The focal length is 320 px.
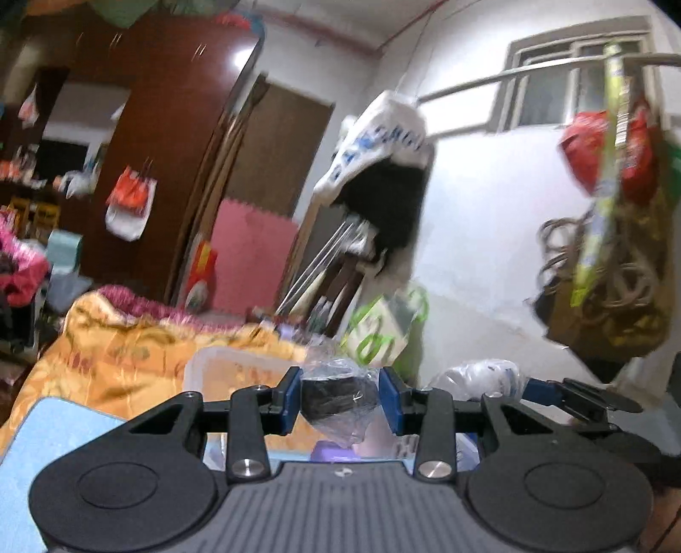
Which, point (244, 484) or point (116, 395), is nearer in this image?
point (244, 484)

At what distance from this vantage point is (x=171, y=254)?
2027mm

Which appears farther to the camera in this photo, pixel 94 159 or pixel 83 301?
pixel 94 159

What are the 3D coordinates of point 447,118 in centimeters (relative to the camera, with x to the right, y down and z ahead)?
(52.1, -89.9, 130.4)

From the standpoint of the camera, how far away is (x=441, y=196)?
125.0 centimetres

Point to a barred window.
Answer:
(566, 98)

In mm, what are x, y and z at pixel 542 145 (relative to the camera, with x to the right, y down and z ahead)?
(665, -520, 803)

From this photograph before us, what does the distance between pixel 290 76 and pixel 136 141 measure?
4.892 ft

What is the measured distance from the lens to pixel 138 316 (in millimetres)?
984

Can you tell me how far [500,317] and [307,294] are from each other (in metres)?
1.222

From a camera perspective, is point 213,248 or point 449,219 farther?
point 213,248

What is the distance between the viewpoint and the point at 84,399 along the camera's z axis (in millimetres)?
557

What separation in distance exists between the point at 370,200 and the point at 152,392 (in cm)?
103.9

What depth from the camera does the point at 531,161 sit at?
841 mm

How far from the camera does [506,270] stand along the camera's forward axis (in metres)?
0.877

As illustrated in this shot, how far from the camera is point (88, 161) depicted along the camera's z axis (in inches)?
71.26

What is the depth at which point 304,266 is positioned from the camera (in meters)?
2.567

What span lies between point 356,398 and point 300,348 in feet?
3.596
